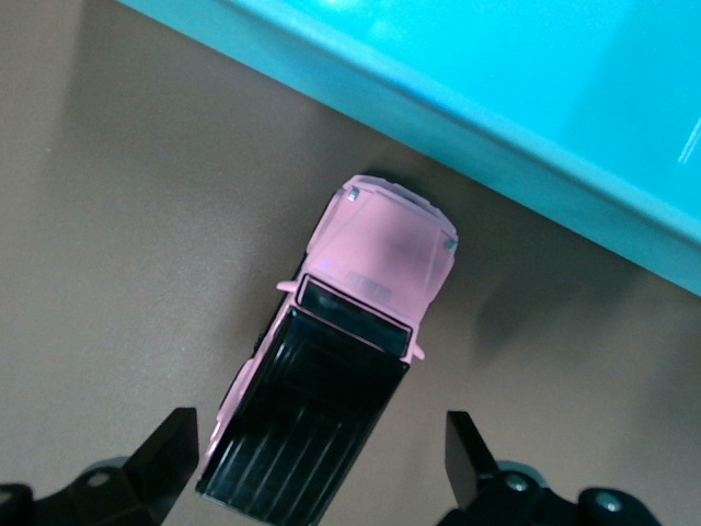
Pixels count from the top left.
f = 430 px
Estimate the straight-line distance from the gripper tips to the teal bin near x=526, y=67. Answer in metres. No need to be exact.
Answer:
Approx. 0.16m
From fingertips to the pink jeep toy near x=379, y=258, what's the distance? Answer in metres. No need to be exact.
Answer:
Approx. 0.07m
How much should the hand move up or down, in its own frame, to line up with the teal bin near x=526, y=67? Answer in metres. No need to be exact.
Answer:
Up by 0.14m
